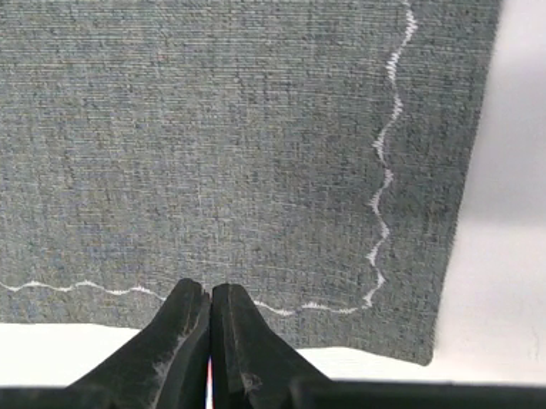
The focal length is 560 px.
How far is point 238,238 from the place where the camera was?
0.625 feet

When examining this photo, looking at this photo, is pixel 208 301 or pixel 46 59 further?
pixel 46 59

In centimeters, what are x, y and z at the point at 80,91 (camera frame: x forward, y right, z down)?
(17.6, -6.2, -3.6)

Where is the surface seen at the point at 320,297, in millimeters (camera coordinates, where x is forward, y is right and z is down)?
(195, 16, 32)

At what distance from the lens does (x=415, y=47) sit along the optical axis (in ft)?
0.507

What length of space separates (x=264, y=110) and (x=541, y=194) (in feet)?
0.273

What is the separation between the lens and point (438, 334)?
19.4 centimetres

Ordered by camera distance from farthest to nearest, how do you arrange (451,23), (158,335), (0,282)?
(0,282) > (451,23) > (158,335)

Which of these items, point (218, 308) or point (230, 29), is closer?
point (218, 308)

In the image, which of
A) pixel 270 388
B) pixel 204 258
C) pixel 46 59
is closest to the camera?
pixel 270 388

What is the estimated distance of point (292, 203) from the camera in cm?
18.1

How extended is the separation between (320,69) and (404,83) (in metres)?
0.023

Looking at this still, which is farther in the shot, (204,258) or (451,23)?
(204,258)

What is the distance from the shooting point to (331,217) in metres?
0.181

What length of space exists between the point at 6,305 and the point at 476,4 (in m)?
0.203

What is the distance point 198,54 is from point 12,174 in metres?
0.085

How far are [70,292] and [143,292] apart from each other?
0.032 metres

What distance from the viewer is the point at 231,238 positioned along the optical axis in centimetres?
19.1

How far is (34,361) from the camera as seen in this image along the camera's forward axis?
23.8 cm

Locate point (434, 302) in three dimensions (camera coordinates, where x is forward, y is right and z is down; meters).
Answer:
(0.189, 0.053, 0.033)

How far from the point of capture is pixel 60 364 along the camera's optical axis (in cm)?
23.5

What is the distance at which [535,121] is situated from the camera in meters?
0.159

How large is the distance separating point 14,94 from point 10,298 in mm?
90
